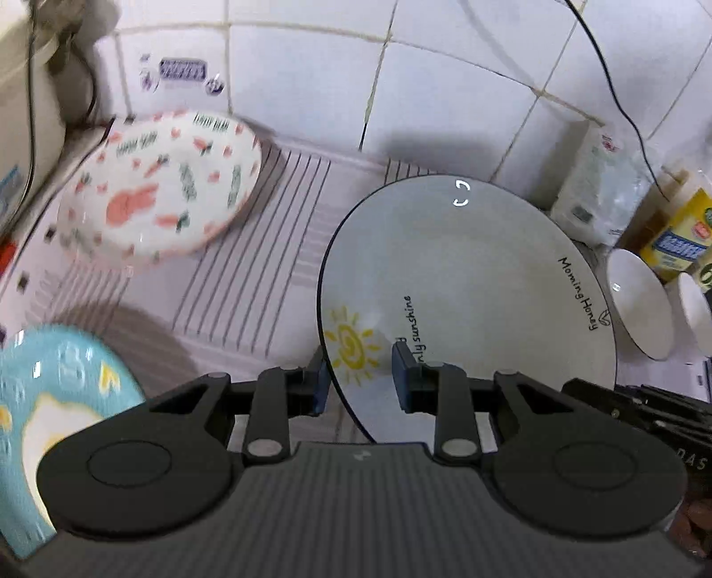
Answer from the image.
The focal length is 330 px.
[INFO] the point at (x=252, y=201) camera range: 10.5 inches.
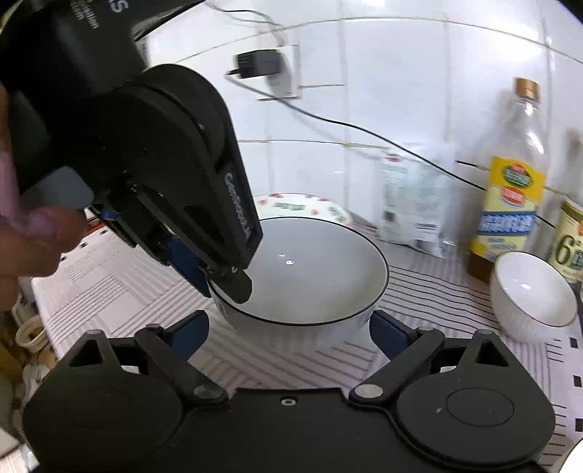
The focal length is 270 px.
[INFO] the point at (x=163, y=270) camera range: 13.9 inches.
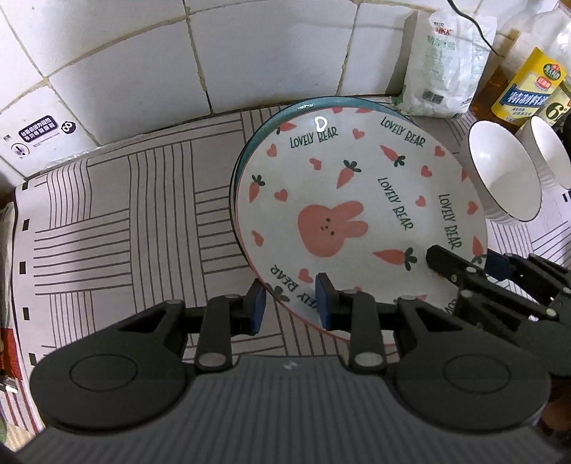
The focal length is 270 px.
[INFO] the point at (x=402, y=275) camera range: 7.2 inches.
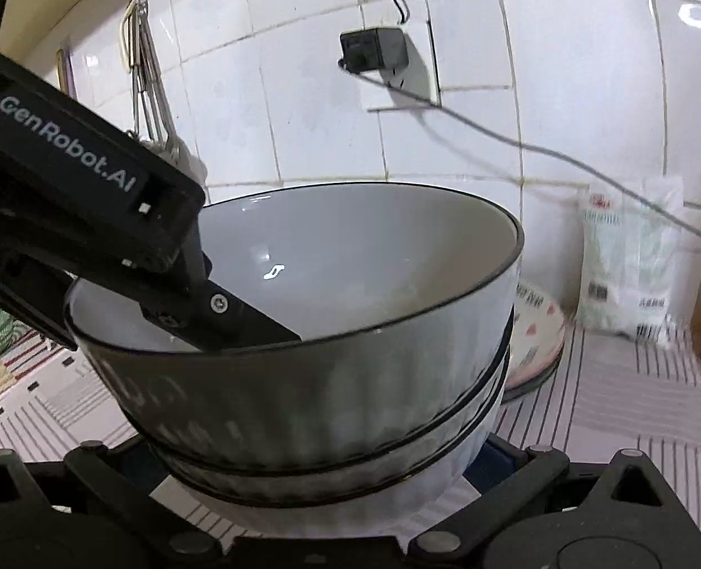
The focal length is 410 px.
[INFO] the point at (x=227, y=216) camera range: 5.9 inches.
